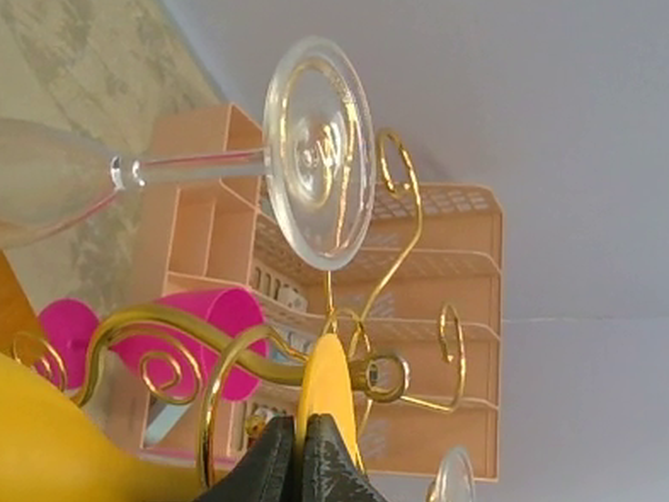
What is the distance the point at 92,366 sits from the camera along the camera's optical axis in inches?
12.50

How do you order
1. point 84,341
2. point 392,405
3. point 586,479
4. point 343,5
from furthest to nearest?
point 586,479, point 392,405, point 343,5, point 84,341

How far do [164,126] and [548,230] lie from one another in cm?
51.2

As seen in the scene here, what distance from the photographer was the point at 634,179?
781 mm

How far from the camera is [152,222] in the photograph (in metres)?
0.626

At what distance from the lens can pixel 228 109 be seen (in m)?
0.630

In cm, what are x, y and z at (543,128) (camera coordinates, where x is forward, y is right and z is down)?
(75.2, 23.3, -13.5)

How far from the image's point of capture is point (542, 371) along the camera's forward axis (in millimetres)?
994

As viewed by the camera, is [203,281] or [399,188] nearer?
[203,281]

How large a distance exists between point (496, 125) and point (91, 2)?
434 millimetres

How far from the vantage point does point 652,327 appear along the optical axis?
3.186 ft

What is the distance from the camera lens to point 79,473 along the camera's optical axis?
0.154 metres

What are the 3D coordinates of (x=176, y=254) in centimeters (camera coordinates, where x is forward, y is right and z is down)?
(61.7, -14.7, 0.4)

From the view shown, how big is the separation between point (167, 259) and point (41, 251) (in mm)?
114

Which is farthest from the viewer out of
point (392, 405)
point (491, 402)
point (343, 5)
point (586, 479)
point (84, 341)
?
point (586, 479)

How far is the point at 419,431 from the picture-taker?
76.6 centimetres

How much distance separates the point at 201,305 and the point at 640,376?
721mm

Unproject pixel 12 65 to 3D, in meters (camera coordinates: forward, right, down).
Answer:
(0.520, -0.246, -0.141)

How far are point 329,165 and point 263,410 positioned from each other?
59.5 centimetres

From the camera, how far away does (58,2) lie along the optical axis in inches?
22.36

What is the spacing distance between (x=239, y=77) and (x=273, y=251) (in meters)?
0.202

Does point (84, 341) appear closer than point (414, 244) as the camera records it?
Yes
